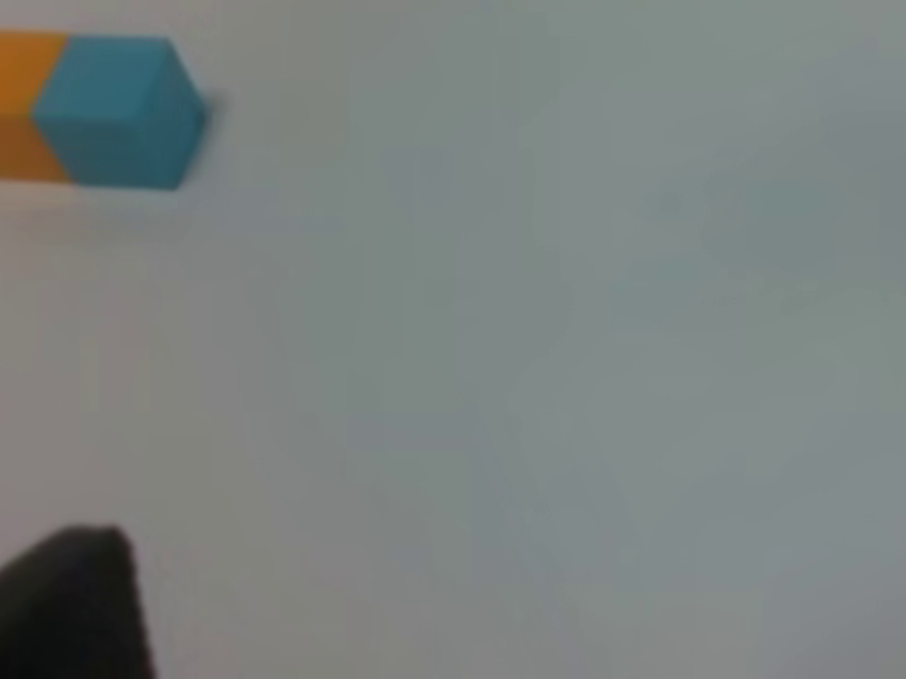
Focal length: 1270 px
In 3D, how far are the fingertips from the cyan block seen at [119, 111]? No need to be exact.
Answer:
~37 cm
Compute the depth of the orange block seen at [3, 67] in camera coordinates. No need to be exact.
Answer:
~46 cm
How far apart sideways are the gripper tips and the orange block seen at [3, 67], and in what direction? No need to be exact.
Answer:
21 cm left
